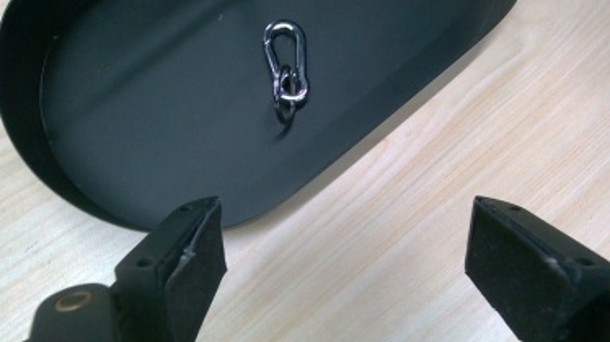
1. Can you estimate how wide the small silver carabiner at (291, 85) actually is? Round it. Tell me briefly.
roughly 2 cm
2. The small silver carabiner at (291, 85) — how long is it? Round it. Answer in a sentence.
I'd put the small silver carabiner at (291, 85) at 5 cm.
